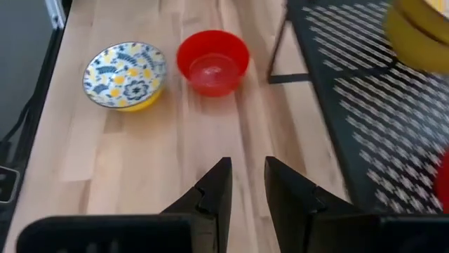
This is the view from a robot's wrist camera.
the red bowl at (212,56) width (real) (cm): 11.3
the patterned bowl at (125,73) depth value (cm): 38.6
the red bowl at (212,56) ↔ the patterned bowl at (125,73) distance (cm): 15.7
